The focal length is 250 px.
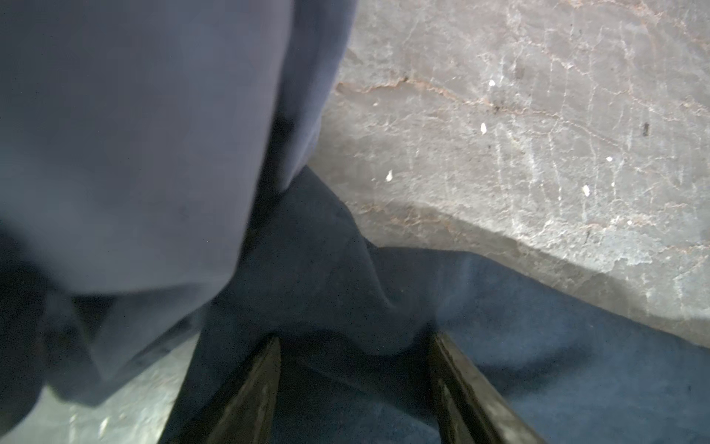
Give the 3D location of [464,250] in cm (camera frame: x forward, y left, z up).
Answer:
(12.0, -5.3, -1.6)

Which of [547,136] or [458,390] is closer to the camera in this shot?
[458,390]

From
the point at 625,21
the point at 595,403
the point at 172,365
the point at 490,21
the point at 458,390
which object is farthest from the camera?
the point at 625,21

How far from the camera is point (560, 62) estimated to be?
147 mm

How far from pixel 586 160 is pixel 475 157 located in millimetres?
75

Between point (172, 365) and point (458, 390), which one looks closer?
point (458, 390)

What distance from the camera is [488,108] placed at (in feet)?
0.43

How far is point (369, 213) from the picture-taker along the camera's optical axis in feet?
0.37

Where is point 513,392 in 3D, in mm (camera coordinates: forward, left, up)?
(104, -67, -69)

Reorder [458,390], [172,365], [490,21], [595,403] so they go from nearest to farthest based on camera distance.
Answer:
[458,390]
[172,365]
[595,403]
[490,21]

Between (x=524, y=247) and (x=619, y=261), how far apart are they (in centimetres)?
6.7

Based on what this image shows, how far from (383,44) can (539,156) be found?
10.1cm

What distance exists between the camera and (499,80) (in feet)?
0.44

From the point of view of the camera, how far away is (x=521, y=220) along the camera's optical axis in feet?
0.43

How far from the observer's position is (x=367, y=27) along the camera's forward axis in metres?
0.12

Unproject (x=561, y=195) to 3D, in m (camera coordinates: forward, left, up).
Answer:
(0.138, -0.115, 0.010)

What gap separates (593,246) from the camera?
0.14 meters

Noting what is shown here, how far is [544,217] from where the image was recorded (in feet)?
0.44

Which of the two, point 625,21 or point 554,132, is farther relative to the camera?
point 625,21

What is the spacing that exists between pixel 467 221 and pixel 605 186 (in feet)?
0.32

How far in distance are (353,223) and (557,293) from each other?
4.19 inches

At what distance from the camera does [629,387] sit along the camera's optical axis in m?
0.12

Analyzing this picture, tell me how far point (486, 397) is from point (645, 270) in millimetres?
165
